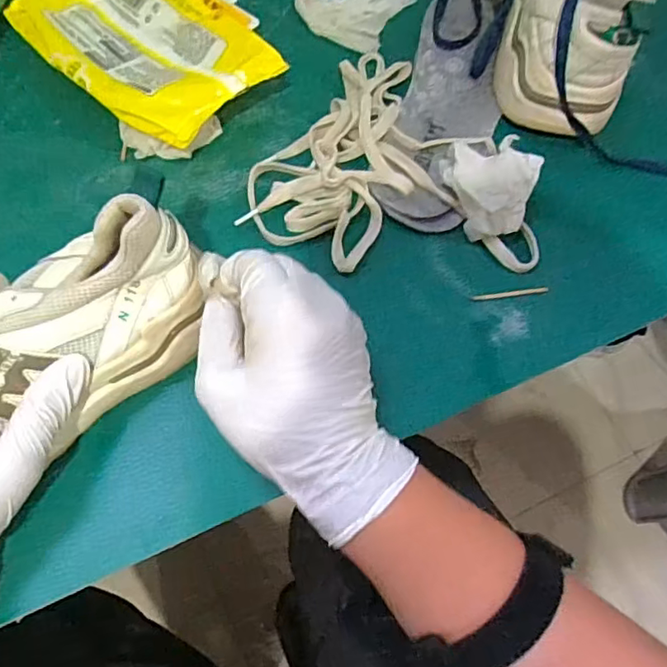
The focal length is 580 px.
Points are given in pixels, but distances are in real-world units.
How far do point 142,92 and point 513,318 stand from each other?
11.16 inches

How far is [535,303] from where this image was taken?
386 mm

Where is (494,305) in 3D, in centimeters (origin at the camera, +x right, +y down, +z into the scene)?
(10.2, -1.7, 38.3)

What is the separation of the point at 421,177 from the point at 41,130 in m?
0.267

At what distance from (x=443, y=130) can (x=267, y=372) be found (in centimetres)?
25.3

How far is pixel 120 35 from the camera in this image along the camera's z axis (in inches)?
16.84

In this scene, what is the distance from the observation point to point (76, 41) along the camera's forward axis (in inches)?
16.30

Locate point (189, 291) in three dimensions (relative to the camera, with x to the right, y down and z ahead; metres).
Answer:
(-0.080, -0.022, 0.318)

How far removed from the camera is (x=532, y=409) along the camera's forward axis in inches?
44.23

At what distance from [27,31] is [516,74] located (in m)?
0.349

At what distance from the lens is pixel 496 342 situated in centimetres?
37.0

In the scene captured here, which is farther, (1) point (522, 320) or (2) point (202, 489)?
(1) point (522, 320)

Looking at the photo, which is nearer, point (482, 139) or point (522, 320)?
point (522, 320)

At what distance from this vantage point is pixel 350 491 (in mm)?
267

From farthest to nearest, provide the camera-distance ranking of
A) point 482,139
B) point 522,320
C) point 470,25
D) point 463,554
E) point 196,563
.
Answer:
1. point 196,563
2. point 470,25
3. point 482,139
4. point 522,320
5. point 463,554

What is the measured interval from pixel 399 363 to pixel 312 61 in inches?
9.75

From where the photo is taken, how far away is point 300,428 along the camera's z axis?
27.0 cm

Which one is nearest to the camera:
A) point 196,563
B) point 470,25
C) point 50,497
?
point 50,497

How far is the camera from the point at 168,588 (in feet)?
2.949

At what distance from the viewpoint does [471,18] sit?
0.478 m

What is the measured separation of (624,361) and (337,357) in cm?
105.2

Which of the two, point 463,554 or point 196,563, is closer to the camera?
point 463,554

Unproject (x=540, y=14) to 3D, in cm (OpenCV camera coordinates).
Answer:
(13.5, -20.9, 41.1)
